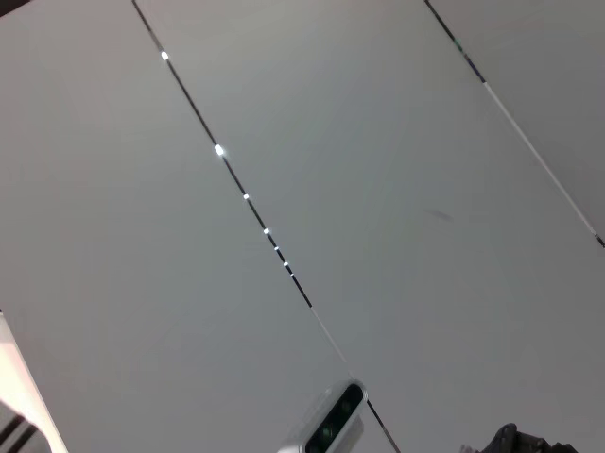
Need to know the nearer one: pixel <560, 32> or pixel <255, 70>.
pixel <560, 32>

Compute the depth of pixel <286, 426> in camera coordinates. A rough figure will do.
77cm

Could you check if pixel <432, 212> is closer to the camera than 40cm? Return a boolean.
false

What's the 3D distance pixel <282, 187> to pixel <560, 32>? A rough figure will do.
41cm

the camera and pixel <535, 332> more than 130cm apart? Return a boolean.
false

How far would I have to move to get from pixel <535, 332> to pixel <432, 212> in a straight line? A rough figure will do.
21cm

please estimate depth for pixel <282, 187>
A rough figure will do.
83cm

